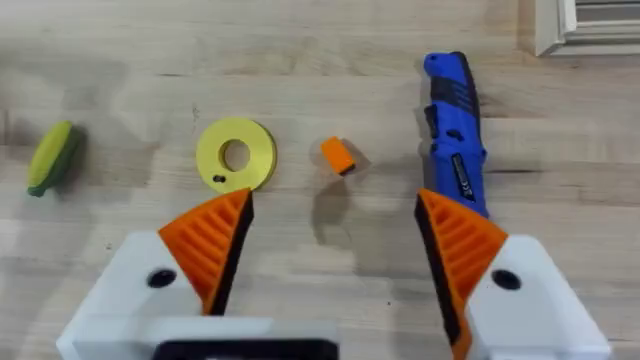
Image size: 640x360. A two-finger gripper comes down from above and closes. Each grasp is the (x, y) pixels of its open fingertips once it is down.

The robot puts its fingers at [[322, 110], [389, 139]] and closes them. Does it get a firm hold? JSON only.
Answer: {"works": false, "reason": "misses"}

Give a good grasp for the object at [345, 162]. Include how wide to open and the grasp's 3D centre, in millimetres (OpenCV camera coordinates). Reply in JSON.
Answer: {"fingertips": [[321, 166], [354, 145]], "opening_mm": 43, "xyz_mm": [15, -20, 399]}

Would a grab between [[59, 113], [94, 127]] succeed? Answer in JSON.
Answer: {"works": false, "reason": "slips"}

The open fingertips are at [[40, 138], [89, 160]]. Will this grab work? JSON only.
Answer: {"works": true}

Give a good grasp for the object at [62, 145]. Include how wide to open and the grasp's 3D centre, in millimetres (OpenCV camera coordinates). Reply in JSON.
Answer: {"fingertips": [[34, 149], [77, 189]], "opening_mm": 76, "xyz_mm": [-327, -6, 445]}

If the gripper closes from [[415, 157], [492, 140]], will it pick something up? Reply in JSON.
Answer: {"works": true}

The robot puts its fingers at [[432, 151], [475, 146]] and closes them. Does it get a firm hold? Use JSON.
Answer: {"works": false, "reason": "too_narrow"}

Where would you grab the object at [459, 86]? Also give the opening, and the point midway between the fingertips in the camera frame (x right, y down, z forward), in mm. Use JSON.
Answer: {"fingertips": [[417, 135], [485, 127]], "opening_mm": 73, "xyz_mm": [139, -47, 401]}

